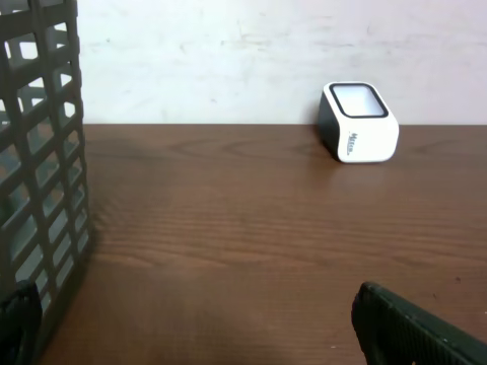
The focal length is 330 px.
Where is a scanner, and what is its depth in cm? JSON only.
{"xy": [357, 122], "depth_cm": 46.6}
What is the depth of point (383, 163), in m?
0.490
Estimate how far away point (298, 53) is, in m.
0.550
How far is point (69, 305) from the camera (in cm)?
28.1
